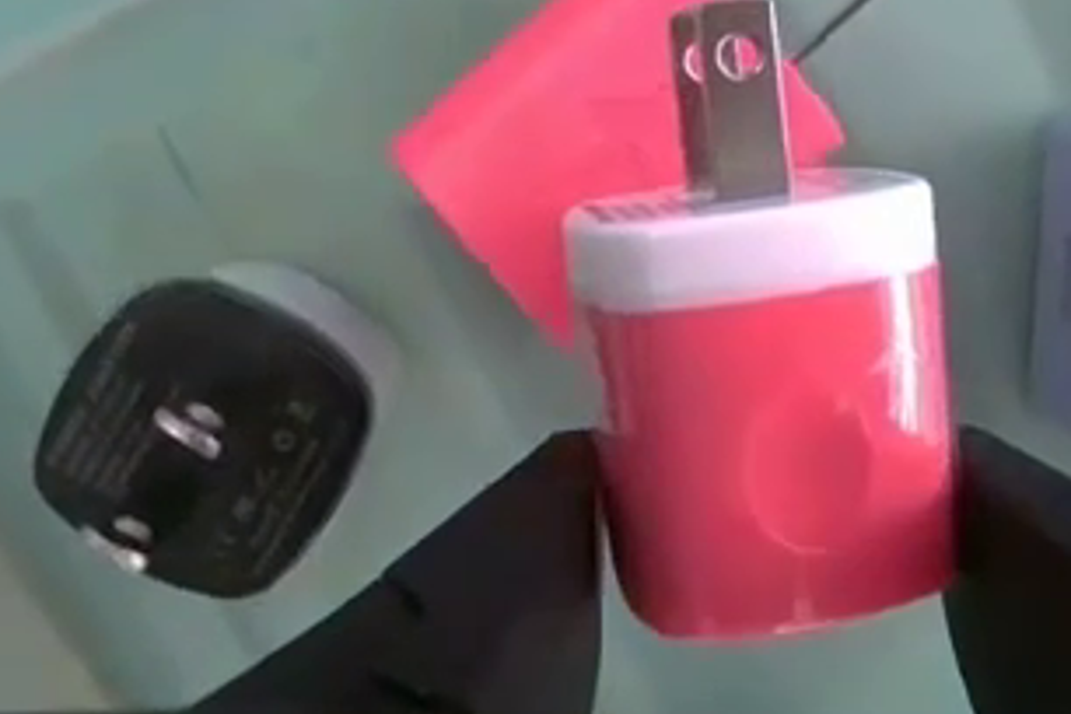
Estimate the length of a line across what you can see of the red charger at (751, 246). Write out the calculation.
Actual size ≈ 5.1 cm
Edges: (717, 0), (806, 627)
Size in the image = √((806 - 717)² + (627 - 0)²) = 633 px
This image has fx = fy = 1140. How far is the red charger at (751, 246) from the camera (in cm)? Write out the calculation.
Distance = focal length · actual size / size in the image = 1140 · 5.1 / 633 = 9.2 cm
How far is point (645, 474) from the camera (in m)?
0.090
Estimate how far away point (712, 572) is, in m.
0.089
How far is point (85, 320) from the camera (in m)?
0.147
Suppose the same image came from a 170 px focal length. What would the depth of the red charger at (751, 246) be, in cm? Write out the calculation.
Distance = focal length · actual size / size in the image = 170 · 5.1 / 633 = 1.4 cm
